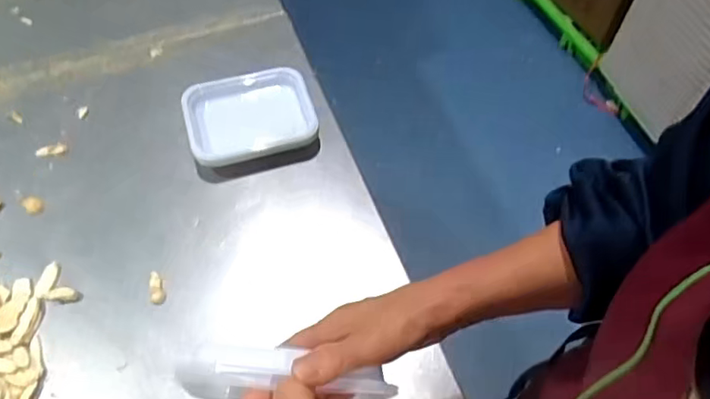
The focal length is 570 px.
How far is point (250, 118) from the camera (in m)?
0.673
